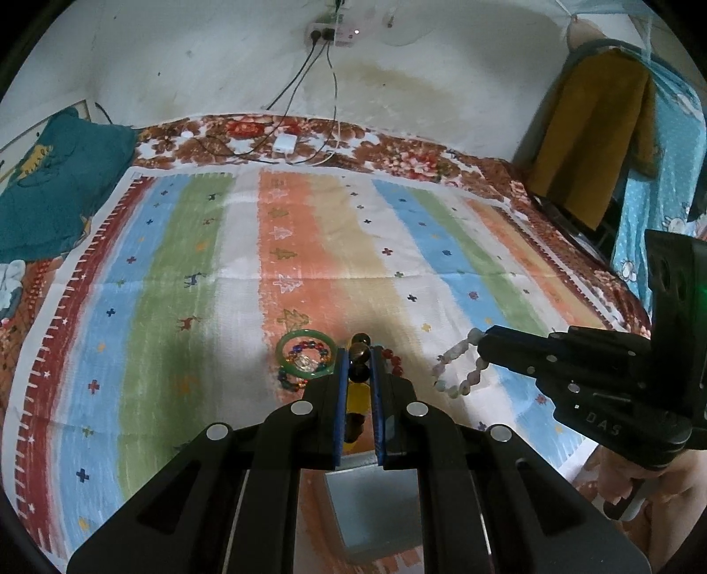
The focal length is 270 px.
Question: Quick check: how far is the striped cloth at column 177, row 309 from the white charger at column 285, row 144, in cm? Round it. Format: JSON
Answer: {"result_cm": 69}

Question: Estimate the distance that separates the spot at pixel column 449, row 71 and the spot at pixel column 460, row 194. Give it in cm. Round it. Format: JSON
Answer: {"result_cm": 58}

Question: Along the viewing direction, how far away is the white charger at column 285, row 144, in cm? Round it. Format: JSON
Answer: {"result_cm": 78}

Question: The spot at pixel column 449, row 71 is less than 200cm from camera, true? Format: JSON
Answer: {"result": true}

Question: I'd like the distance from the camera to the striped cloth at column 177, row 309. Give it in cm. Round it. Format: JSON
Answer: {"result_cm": 30}

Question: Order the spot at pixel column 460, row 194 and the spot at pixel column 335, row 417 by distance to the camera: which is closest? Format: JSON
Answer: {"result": "spot at pixel column 335, row 417"}

